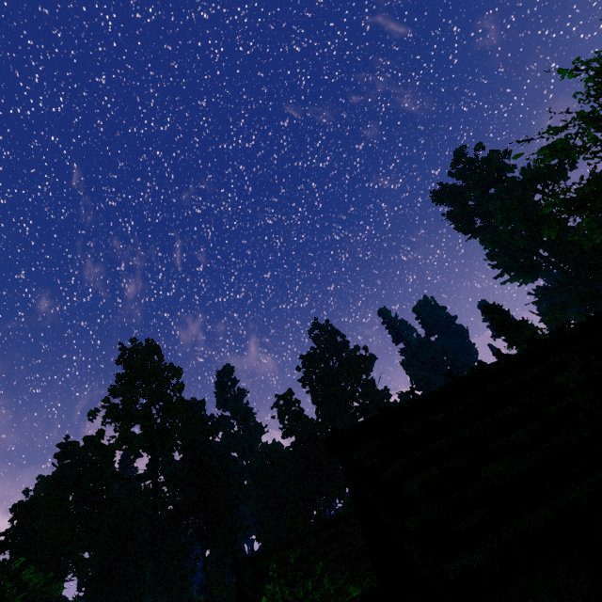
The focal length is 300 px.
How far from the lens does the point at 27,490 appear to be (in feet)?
203

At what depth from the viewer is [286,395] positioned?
71312mm

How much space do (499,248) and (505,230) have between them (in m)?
10.6

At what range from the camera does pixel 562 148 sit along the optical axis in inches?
2254

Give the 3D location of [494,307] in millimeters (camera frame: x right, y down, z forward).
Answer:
(29240, 925, 45531)

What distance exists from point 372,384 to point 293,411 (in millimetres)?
23696

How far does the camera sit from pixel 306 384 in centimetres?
7012

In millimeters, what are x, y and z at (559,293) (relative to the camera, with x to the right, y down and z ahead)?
(61763, -1913, 72000)

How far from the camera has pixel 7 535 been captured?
4069 cm

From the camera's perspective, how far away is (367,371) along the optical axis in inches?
2960

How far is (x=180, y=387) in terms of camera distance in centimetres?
5931

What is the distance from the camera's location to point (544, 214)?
66125mm

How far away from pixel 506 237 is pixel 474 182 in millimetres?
15484

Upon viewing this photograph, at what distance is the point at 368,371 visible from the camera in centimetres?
7362

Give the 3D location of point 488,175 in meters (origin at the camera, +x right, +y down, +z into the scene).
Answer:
(43.99, -29.44, 70.56)
